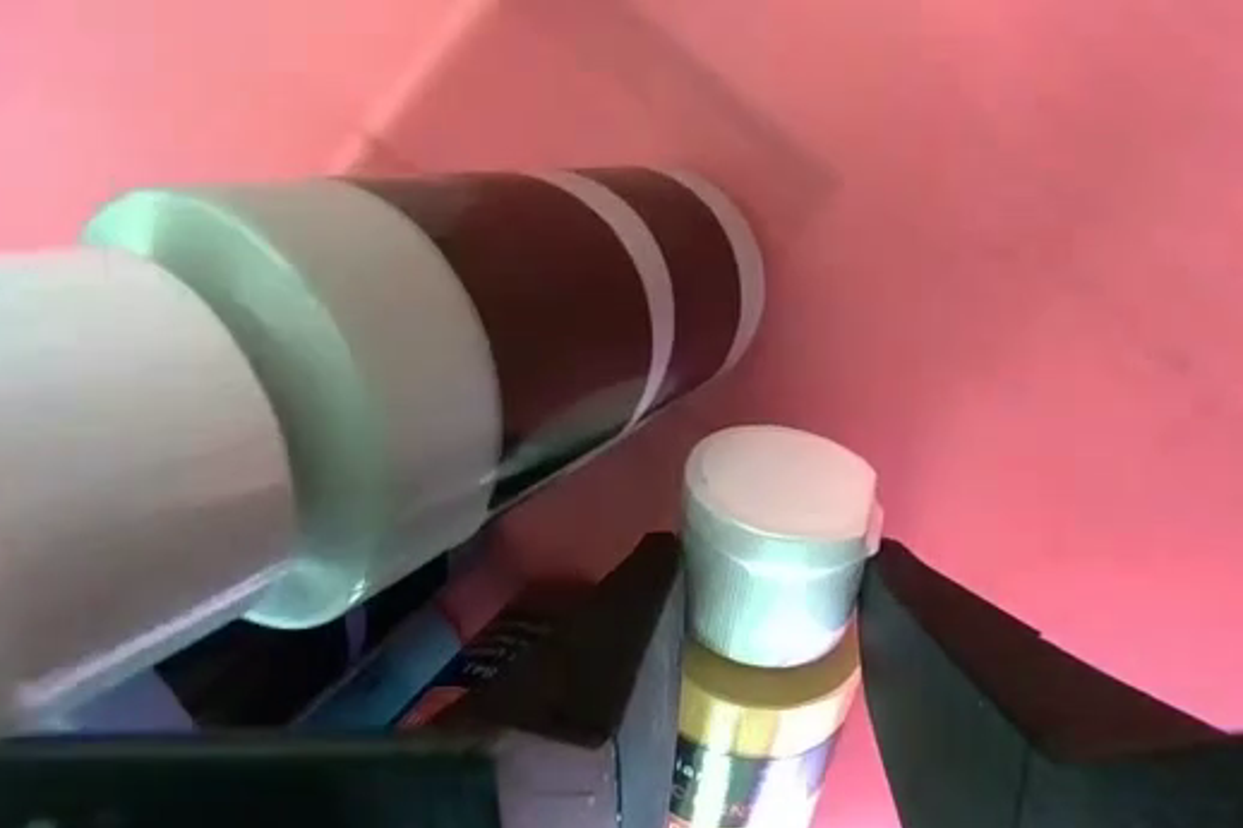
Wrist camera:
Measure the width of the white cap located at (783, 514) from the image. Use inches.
0.9

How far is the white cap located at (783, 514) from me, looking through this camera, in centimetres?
9.3

